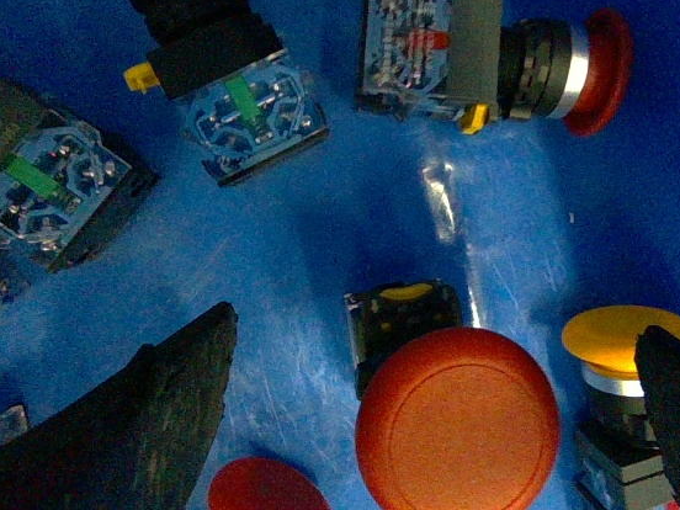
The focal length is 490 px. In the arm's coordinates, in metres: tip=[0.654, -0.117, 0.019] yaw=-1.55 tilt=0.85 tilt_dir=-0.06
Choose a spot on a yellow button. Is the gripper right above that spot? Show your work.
Yellow button: at (626, 344)
Spot straight below the gripper: (433, 323)
Gap right in the image ≈ 0.065 m
Gap up in the image ≈ 0.000 m
Image right, in the arm's axes = (cos(yaw), sin(yaw)) = (cos(-1.55), sin(-1.55)) = (0.021, -1.000)
Image up, in the arm's axes = (-sin(yaw), cos(yaw)) = (1.000, 0.021)
Move = gap right * image right + gap up * image up = 0.065 * (0.021, -1.000) + 0.000 * (1.000, 0.021) = (0.001, -0.065) m
Target = tip + move = (0.654, -0.117) + (0.001, -0.065) = (0.655, -0.182) m
Distance to move = sqrt(0.001^2 + (-0.065)^2) = 0.065 m
Lined up (within 0.02 m)? 0.065 >= 0.02, so no
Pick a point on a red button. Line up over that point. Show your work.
Red button: at (456, 421)
Spot straight below the gripper: (433, 323)
Gap right in the image ≈ 0.003 m
Gap up in the image ≈ -0.018 m
Image right, in the arm's axes = (cos(yaw), sin(yaw)) = (cos(-1.55), sin(-1.55)) = (0.021, -1.000)
Image up, in the arm's axes = (-sin(yaw), cos(yaw)) = (1.000, 0.021)
Move = gap right * image right + gap up * image up = 0.003 * (0.021, -1.000) + (-0.018) * (1.000, 0.021) = (-0.018, -0.003) m
Target = tip + move = (0.654, -0.117) + (-0.018, -0.003) = (0.636, -0.120) m
Distance to move = sqrt((-0.018)^2 + (-0.003)^2) = 0.018 m
Already lined up (within 0.02 m)? 0.018 < 0.02, so yes
